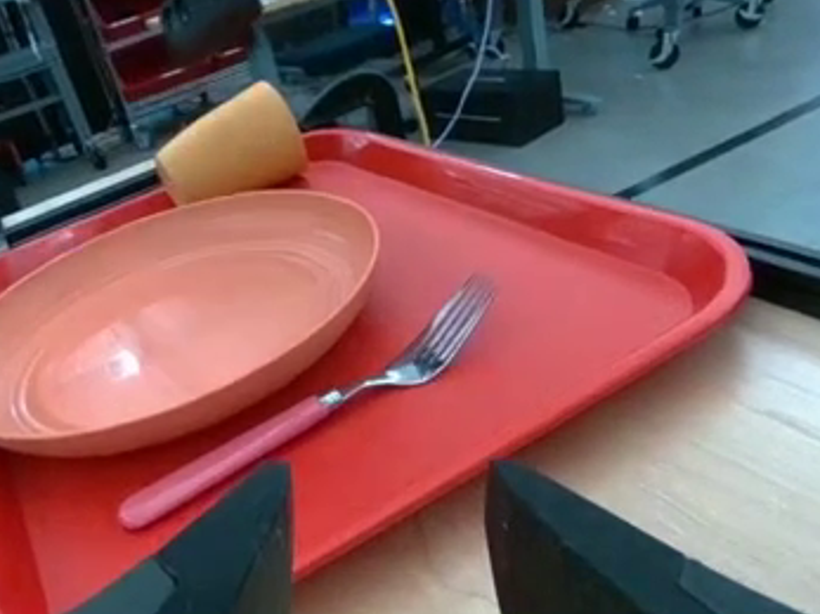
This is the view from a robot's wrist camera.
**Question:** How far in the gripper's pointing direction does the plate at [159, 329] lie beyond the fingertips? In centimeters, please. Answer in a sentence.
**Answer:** The gripper's remaining advance to be level with the plate at [159, 329] is 32.9 centimeters.

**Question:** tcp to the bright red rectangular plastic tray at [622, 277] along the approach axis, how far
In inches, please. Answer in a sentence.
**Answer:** Along the gripper's pointing direction, the bright red rectangular plastic tray at [622, 277] lies ahead of the fingertips by 10.6 inches.

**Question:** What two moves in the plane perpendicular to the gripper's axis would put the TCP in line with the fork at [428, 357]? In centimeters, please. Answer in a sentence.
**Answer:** The alignment correction needed for the fork at [428, 357] in the tool frame is 4.2 centimeters right and 6.6 centimeters down.

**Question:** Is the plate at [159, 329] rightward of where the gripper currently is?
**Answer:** No

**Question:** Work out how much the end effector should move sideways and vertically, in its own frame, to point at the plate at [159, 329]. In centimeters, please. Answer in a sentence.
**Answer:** The alignment correction needed for the plate at [159, 329] in the tool frame is 10.1 centimeters left and 8.4 centimeters down.

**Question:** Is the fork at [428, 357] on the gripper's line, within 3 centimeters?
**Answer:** No

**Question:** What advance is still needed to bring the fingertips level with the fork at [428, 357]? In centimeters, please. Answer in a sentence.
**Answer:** Counting only the direction the gripper points, the fork at [428, 357] is ahead of the jaw tips by 23.3 centimeters.

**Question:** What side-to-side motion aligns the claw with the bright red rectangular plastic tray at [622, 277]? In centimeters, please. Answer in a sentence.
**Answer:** To line the gripper up with the bright red rectangular plastic tray at [622, 277], it needs to move 14.1 centimeters right.

